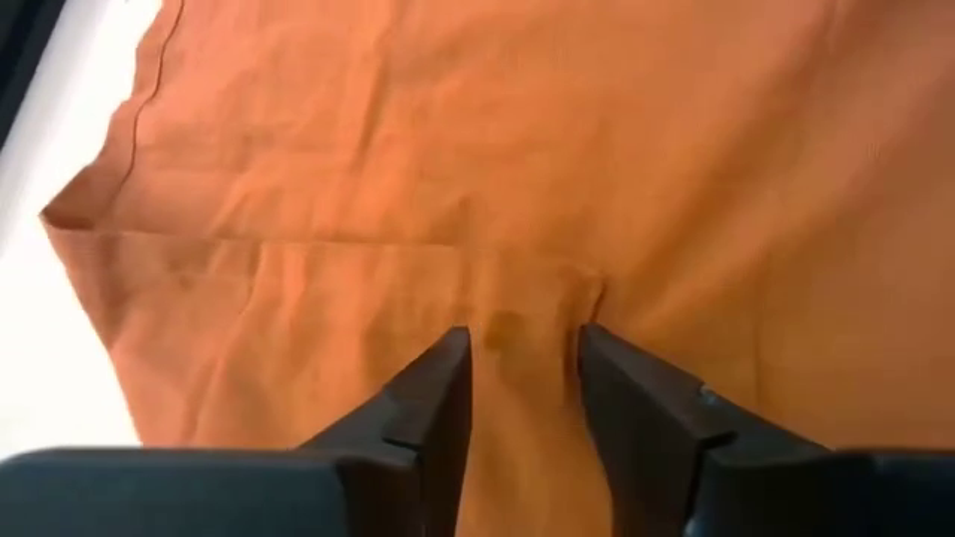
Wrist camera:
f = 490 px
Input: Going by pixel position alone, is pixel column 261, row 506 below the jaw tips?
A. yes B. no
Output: A. yes
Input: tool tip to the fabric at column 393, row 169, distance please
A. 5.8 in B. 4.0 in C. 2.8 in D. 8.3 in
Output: C. 2.8 in
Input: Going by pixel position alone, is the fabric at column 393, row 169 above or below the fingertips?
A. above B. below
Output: A. above
